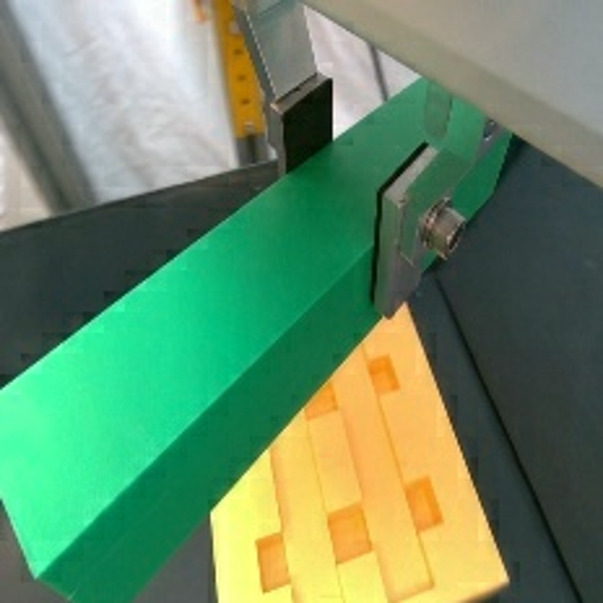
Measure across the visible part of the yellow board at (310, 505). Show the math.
True span ≈ 22.5 cm
Edges: (216, 541), (459, 450)
Apparent span = √((459 − 216)² + (541 − 450)²) = 259 px
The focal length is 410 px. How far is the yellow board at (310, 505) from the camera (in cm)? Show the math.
Distance = focal length × true span ÷ apparent span = 410 × 22.5 ÷ 259 = 35.6 cm
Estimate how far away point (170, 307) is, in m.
0.114
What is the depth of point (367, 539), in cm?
36.0
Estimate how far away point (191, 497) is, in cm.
11.0
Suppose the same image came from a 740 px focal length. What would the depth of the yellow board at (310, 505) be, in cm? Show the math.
Distance = focal length × true span ÷ apparent span = 740 × 22.5 ÷ 259 = 64.3 cm
